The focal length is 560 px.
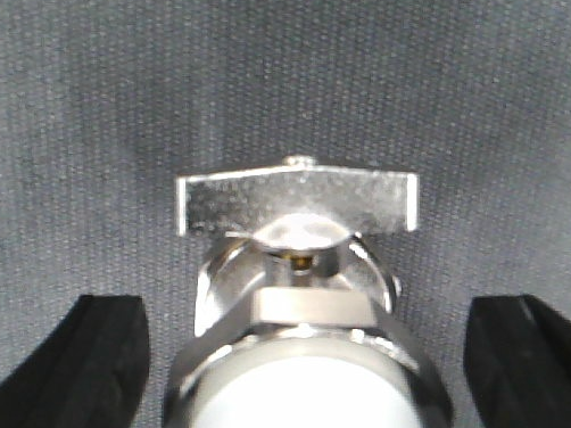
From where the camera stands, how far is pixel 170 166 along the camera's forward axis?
0.15m

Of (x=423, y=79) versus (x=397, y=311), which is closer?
(x=423, y=79)

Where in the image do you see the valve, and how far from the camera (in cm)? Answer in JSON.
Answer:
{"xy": [299, 207], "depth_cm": 10.9}

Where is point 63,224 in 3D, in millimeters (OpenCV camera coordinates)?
(-60, 3, 156)

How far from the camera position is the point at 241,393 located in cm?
8.9

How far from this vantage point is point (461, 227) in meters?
0.16

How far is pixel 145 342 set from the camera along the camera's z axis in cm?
11.3

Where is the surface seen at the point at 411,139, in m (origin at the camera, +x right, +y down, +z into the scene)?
(0.035, -0.021, 0.154)

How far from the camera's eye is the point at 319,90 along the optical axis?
14.8 centimetres

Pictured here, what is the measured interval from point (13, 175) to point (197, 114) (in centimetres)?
5.0

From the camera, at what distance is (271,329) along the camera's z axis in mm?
93

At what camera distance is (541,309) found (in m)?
0.10

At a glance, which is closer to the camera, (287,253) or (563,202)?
(287,253)

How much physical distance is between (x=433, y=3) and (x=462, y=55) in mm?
16

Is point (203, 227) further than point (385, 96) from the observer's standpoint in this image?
No

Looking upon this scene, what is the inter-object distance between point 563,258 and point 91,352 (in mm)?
136

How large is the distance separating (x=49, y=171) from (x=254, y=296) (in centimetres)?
8.1

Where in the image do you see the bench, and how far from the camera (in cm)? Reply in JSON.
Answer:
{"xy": [309, 31], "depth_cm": 14.2}

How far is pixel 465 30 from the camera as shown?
0.473 feet
